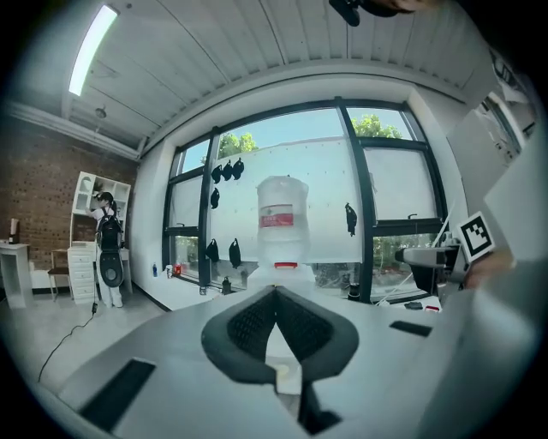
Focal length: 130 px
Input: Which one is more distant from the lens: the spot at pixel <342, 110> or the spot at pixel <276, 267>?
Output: the spot at pixel <342, 110>
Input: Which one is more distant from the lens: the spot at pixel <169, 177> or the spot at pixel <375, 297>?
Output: the spot at pixel <169, 177>
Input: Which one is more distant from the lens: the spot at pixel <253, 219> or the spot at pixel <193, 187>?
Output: the spot at pixel <193, 187>
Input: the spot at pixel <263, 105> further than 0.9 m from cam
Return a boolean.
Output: true
